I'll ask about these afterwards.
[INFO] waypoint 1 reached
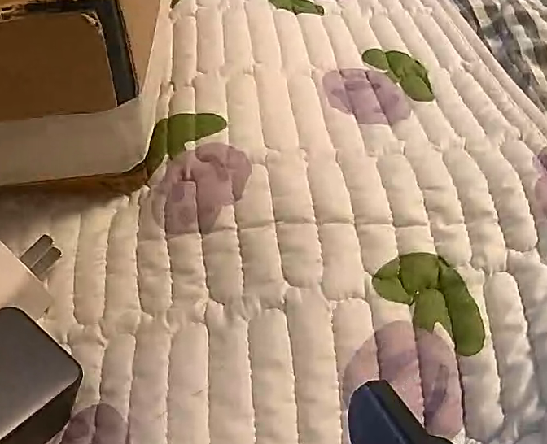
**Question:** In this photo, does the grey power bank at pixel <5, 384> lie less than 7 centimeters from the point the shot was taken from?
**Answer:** No.

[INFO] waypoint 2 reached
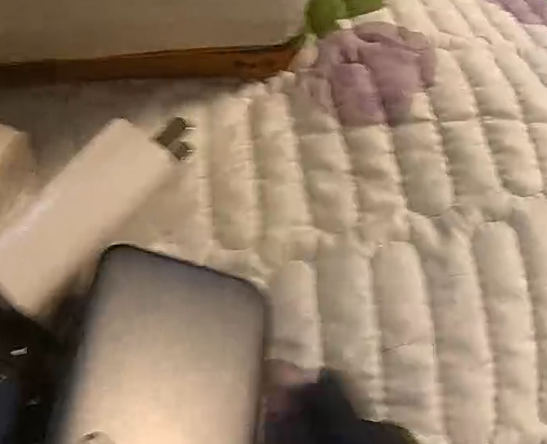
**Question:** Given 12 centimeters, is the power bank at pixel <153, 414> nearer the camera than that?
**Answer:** Yes.

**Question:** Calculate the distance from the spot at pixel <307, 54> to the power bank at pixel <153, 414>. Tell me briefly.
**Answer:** Somewhere around 12.7 centimeters.

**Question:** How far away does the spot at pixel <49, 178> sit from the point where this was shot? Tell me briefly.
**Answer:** I'd estimate 14.6 centimeters.

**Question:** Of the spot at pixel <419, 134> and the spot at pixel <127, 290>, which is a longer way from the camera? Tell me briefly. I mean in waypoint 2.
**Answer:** That's the spot at pixel <419, 134>.

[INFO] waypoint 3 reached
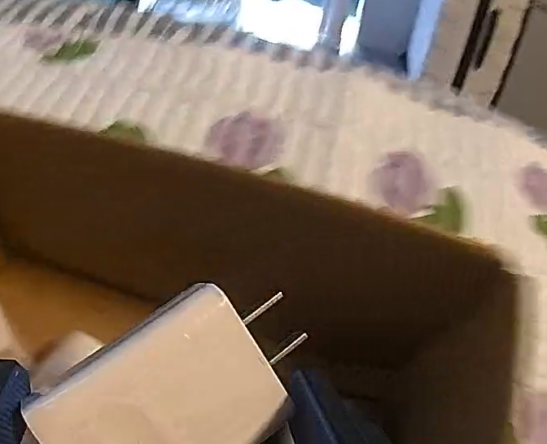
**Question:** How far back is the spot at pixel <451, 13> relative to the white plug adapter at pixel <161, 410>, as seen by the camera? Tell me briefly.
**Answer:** By about 126.0 centimeters.

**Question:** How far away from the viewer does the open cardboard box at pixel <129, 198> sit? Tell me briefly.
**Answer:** Approximately 17.3 centimeters.

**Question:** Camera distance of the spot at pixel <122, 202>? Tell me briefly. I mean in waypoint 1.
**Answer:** 21.5 centimeters.

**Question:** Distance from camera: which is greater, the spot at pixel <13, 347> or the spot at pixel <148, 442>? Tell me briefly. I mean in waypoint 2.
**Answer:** The spot at pixel <13, 347> is the farther one.

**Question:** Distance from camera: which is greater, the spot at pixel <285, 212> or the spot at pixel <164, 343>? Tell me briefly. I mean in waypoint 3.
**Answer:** The spot at pixel <285, 212> sits farther back.

